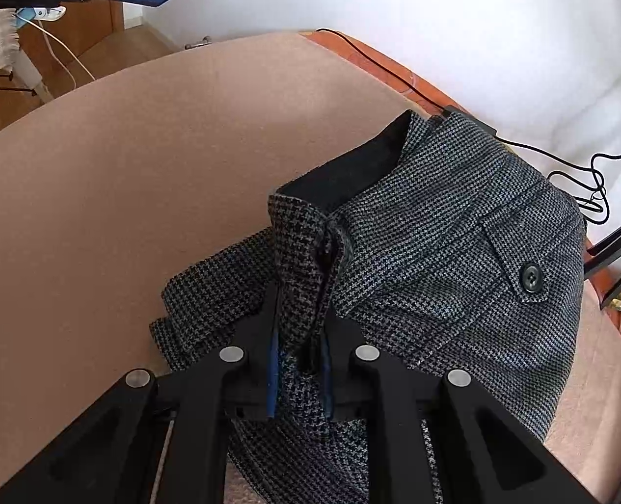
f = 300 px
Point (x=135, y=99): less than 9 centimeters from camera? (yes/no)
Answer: No.
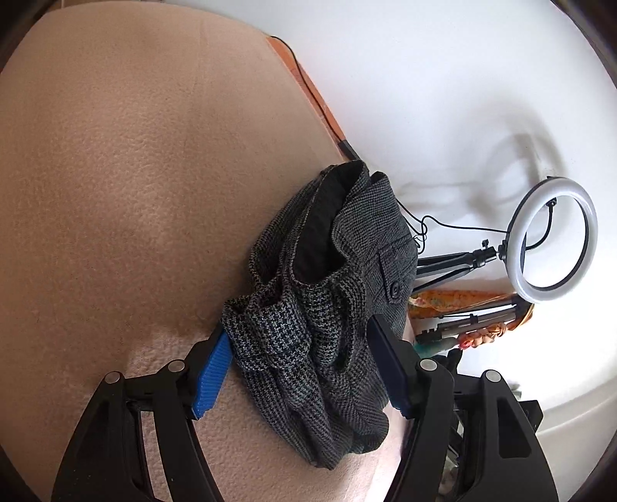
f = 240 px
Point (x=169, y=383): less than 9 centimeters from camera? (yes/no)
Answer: Yes.
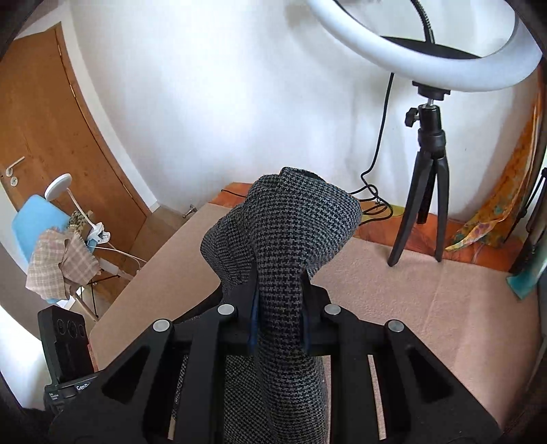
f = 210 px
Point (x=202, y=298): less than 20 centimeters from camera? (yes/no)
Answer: No.
